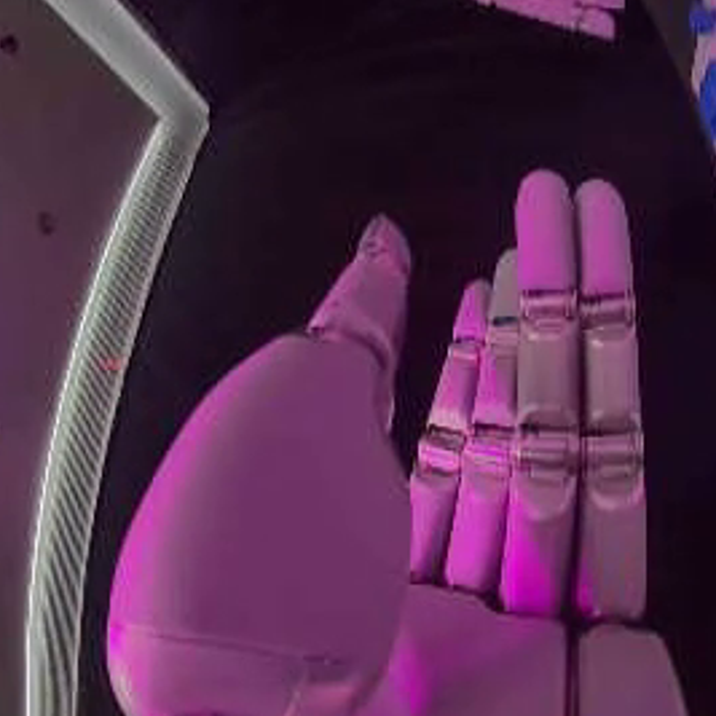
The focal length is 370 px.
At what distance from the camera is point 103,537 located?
115.4cm

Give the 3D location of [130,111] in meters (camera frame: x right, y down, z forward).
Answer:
(-1.040, -0.899, 1.321)

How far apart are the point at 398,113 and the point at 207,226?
74.8 cm

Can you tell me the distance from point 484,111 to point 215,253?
871mm

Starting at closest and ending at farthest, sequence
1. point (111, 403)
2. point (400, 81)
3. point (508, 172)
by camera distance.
point (508, 172)
point (400, 81)
point (111, 403)

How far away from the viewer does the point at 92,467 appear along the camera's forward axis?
1.261 meters

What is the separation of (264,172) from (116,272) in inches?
31.30

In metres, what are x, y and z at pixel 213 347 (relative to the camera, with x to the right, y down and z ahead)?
(-0.428, -0.027, 1.021)

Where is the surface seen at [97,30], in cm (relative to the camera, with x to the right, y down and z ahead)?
(-117.5, -117.5, 113.0)

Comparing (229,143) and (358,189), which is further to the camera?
(229,143)

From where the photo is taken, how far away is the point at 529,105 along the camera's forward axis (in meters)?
0.638

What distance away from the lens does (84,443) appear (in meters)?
1.248

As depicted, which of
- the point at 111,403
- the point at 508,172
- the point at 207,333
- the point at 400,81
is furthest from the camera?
the point at 111,403

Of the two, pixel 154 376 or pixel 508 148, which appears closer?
pixel 508 148

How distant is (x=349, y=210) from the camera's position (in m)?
0.826

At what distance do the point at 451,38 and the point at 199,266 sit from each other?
0.958 meters

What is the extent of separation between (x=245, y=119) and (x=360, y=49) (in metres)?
0.526

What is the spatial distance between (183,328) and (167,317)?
0.478 ft

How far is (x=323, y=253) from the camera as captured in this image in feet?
2.778

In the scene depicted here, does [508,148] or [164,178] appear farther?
[164,178]

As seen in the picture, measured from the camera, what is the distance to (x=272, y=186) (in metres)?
1.025

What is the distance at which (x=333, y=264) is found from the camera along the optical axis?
2.684ft

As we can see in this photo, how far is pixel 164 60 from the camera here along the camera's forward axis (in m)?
1.375
